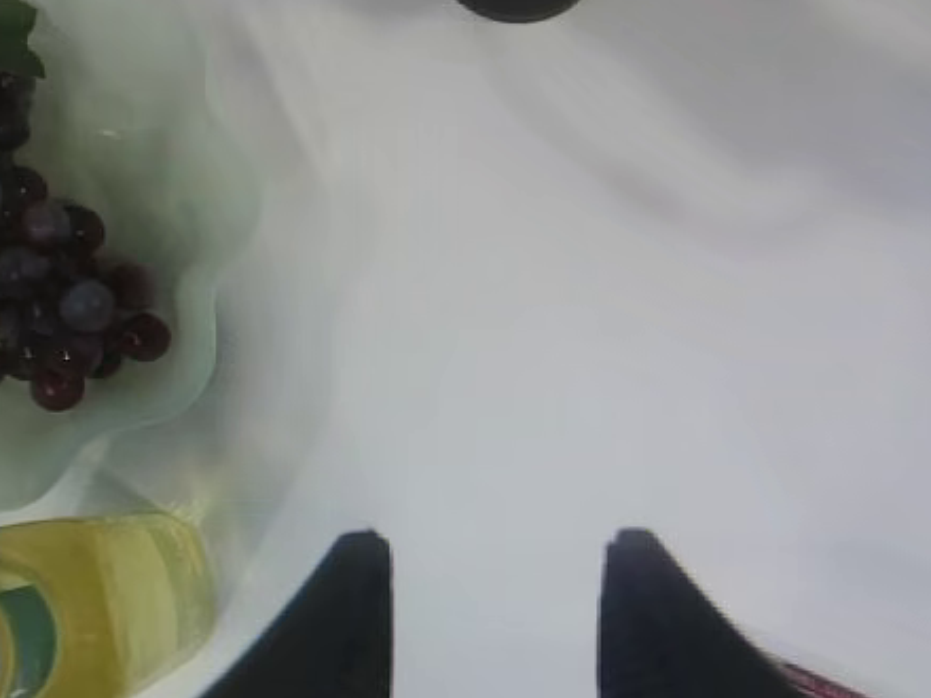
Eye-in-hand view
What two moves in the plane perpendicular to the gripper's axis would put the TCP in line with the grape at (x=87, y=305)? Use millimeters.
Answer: 140 mm left; 50 mm down
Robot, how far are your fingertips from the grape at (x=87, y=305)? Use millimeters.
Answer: 283 mm
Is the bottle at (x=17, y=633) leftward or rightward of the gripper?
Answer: left
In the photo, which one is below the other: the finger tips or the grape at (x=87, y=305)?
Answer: the finger tips
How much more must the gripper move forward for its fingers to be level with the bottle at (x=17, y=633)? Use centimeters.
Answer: 10.7 cm
